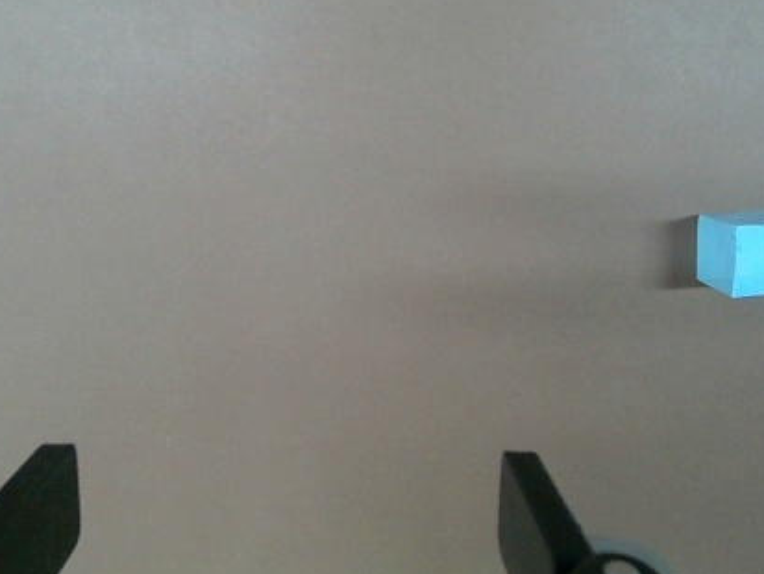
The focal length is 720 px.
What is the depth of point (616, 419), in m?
0.662
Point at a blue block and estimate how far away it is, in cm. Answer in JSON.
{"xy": [750, 254], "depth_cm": 57.1}
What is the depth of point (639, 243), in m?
0.637
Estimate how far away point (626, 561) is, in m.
0.110
